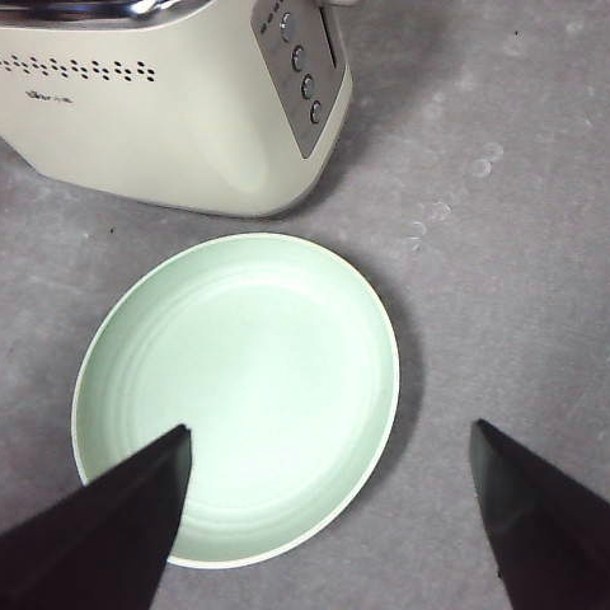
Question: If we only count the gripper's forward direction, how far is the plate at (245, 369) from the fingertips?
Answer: 218 millimeters ahead.

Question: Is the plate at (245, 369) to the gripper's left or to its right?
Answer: The answer is left.

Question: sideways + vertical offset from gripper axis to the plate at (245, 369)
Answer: The gripper should go 54 millimeters left and 98 millimeters down.

